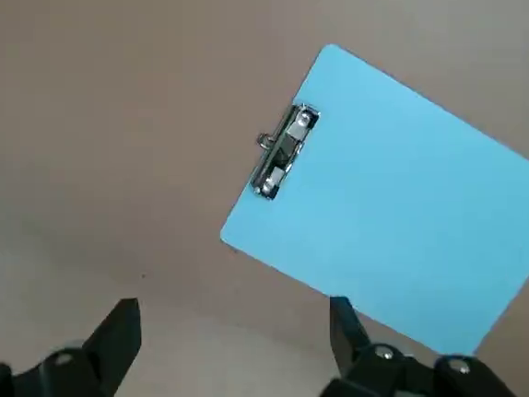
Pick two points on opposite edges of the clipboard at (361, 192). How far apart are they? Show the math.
Real size ≈ 31.7 cm
Edge pixels: (265, 134), (520, 287)
Size in pixels = √((520 - 265)² + (287 - 134)²) = 297 px
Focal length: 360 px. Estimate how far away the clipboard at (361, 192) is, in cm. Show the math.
Depth = focal length · real size / size in pixels = 360 · 31.7 / 297 = 38.4 cm
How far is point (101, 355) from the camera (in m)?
0.108
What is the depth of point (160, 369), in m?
0.392
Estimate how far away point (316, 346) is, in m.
0.388
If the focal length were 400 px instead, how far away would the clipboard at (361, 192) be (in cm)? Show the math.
Depth = focal length · real size / size in pixels = 400 · 31.7 / 297 = 42.7 cm
